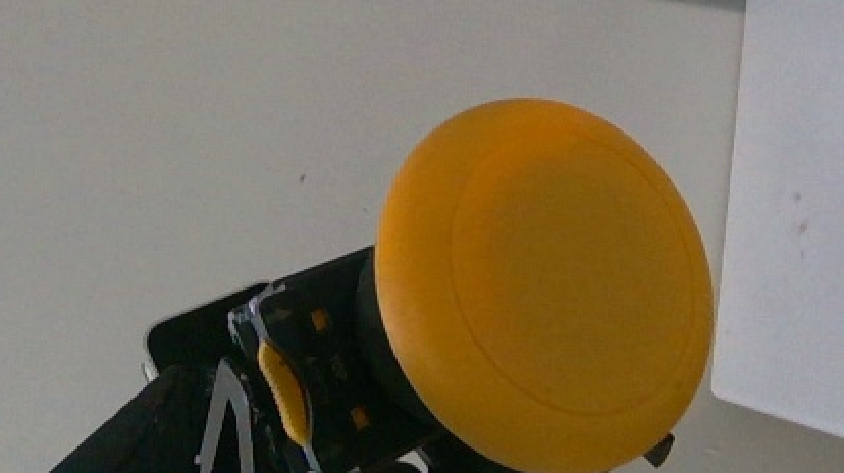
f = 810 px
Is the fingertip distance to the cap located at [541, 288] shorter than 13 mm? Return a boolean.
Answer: false
